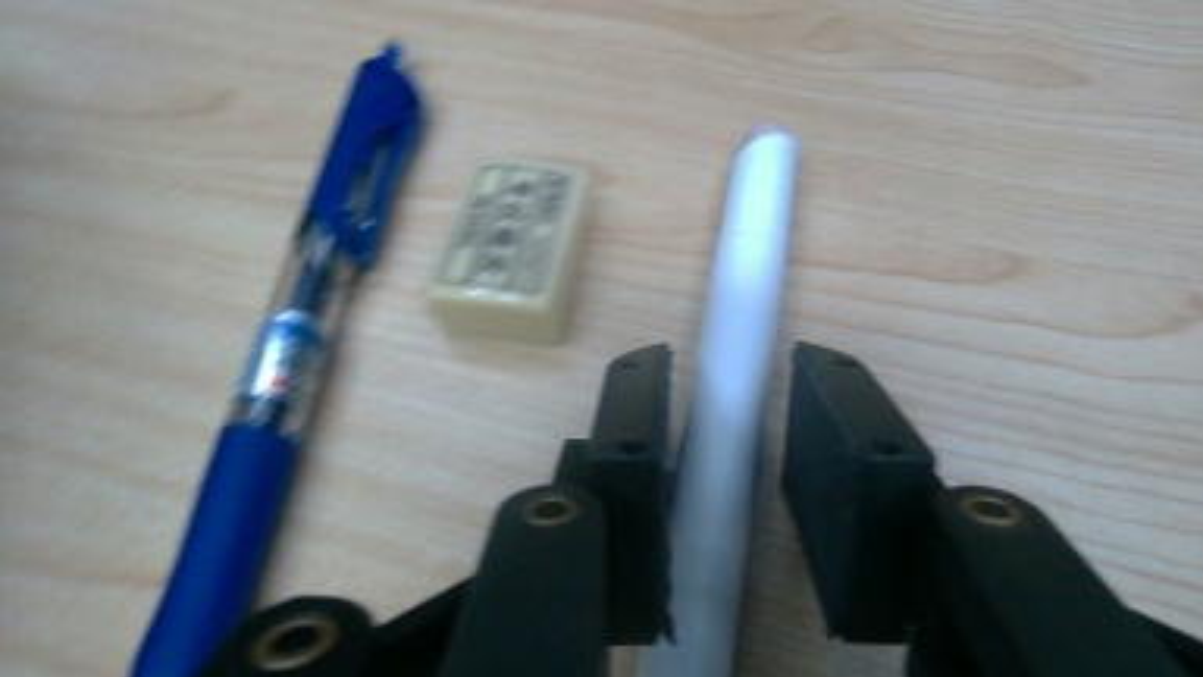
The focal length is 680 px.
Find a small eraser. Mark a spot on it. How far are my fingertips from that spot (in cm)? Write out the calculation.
Where the fingertips would meet: pixel (717, 415), depth ~ 11.2 cm
Small eraser: pixel (512, 249), depth ~ 11.8 cm
Forward = object depth - fingertip depth = 11.8 - 11.2 = 0.6 cm
Right of the fingertips ~ -3.5 cm
Down from the fingertips ~ -2.8 cm
Total distance = sqrt(forward**2 + right**2 + down**2) = sqrt(0.6**2 + (-3.5)**2 + (-2.8)**2) = 4.5 cm
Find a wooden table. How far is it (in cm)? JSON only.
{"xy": [1098, 189], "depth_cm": 13.9}
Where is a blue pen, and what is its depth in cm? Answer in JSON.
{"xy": [296, 362], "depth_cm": 11.2}
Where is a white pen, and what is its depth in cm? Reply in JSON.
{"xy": [737, 390], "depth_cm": 9.5}
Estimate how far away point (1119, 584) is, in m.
0.103
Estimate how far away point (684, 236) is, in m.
0.135
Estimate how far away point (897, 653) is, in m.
0.098
